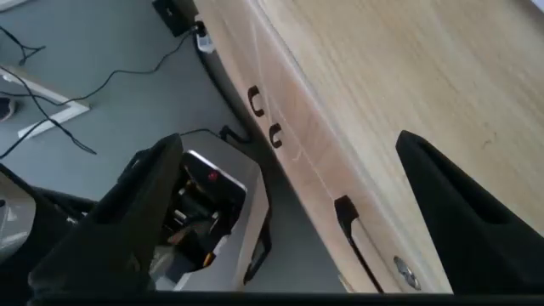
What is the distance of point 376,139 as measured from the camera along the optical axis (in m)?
0.183

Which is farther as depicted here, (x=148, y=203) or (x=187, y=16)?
(x=187, y=16)

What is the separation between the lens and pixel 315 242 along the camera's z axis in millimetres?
1020

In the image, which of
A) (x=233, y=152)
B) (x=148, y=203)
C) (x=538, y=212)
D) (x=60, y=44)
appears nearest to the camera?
(x=148, y=203)

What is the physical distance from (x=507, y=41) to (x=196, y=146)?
83.6 centimetres

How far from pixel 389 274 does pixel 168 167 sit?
0.221 metres

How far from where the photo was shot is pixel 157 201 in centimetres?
9.6

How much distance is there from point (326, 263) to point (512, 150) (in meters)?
0.932

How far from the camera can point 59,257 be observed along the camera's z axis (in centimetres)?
6.5

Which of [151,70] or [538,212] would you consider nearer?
[538,212]

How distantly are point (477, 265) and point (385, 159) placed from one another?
0.365ft

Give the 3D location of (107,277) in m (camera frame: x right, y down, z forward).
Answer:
(-0.037, 0.028, 0.062)

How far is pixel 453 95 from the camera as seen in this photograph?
0.606ft

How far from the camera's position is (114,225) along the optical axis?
0.075 meters

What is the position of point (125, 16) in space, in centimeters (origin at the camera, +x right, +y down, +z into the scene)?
(-63.6, -59.3, 120.2)

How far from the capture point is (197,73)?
1.141 meters

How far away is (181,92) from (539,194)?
1136 millimetres

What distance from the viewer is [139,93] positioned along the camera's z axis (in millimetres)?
1149

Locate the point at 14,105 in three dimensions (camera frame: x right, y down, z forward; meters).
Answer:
(-1.090, -0.196, 1.168)

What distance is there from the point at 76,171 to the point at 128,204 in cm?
128.6

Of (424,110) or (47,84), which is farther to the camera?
(47,84)

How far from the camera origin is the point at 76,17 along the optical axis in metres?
1.224

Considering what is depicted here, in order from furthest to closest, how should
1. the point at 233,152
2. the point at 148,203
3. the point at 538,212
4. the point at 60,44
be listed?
the point at 60,44 > the point at 233,152 > the point at 538,212 > the point at 148,203
